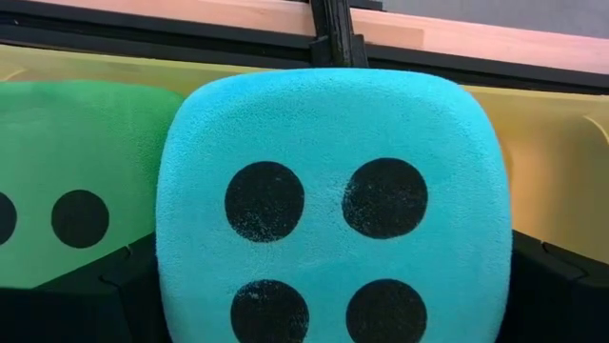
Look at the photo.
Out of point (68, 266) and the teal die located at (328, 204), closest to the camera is the teal die located at (328, 204).
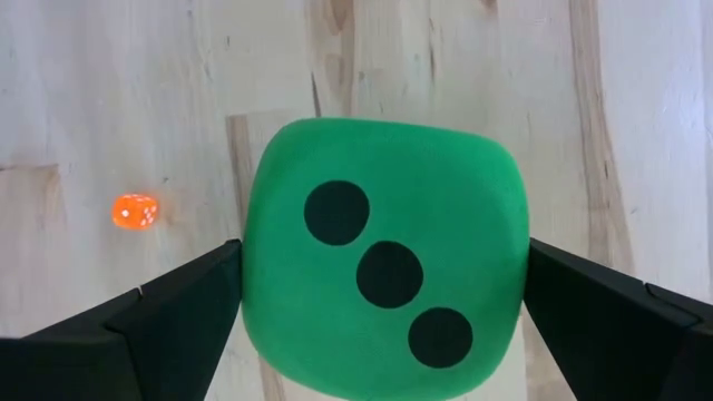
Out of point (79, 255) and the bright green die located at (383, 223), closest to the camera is the bright green die located at (383, 223).
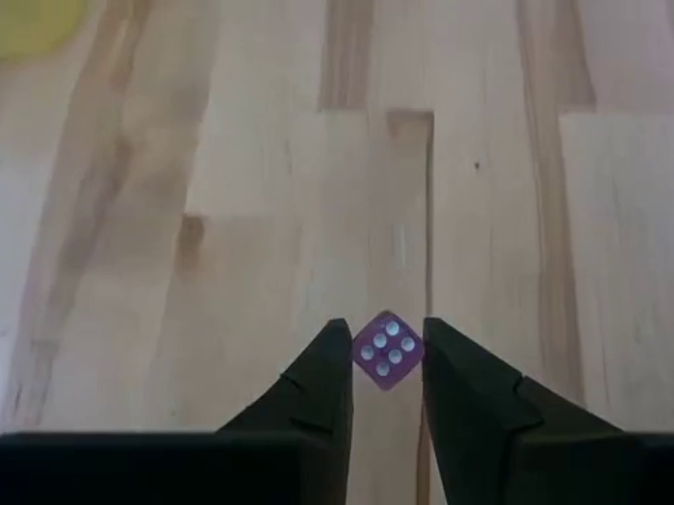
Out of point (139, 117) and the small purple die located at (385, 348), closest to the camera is the small purple die located at (385, 348).
